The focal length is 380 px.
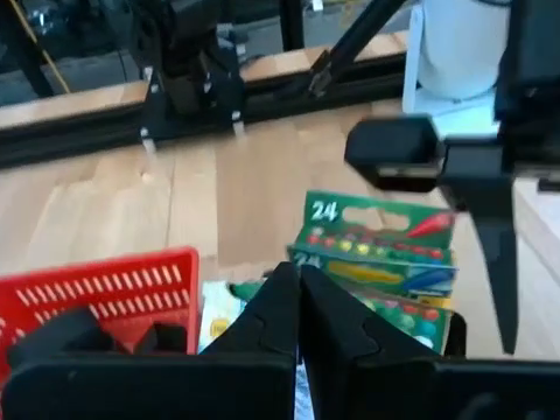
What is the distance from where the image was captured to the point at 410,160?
0.611 feet

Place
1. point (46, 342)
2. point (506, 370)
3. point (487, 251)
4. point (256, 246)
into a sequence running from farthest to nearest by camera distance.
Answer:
point (256, 246) > point (46, 342) > point (487, 251) > point (506, 370)

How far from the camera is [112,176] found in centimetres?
41.1

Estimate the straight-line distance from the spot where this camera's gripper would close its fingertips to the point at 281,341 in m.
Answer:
0.047

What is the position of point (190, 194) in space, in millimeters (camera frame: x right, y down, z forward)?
(-91, -16, 377)

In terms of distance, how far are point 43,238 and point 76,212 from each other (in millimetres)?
39

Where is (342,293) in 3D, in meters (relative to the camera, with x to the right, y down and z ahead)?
(0.014, 0.019, 0.085)

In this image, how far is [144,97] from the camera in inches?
20.74

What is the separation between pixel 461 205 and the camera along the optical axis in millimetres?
198

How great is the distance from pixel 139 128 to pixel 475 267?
14.57 inches

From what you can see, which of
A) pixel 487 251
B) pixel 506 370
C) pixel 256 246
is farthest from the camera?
pixel 256 246

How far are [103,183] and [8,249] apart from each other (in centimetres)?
11.1

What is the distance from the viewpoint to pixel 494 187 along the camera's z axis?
0.551ft

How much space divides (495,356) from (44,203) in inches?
16.75

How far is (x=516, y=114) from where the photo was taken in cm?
16.5

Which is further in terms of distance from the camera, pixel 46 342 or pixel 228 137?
pixel 228 137

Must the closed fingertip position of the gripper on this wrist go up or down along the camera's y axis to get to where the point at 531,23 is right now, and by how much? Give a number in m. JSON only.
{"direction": "up", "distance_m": 0.084}

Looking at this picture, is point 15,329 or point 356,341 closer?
point 356,341

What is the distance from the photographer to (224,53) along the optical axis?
0.457m

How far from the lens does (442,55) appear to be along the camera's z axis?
34.9 cm

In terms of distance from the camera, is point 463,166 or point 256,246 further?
point 256,246

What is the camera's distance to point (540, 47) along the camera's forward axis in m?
0.134

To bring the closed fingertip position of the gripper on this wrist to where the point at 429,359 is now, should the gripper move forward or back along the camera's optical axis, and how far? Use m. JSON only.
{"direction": "back", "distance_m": 0.071}

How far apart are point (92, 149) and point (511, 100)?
1.409ft

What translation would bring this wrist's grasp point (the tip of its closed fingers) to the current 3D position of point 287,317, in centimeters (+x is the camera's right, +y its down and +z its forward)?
(-0.2, 0.0, -3.8)

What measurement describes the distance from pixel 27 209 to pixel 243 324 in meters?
0.413

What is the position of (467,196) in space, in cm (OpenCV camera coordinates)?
(8.5, -0.6, 17.6)
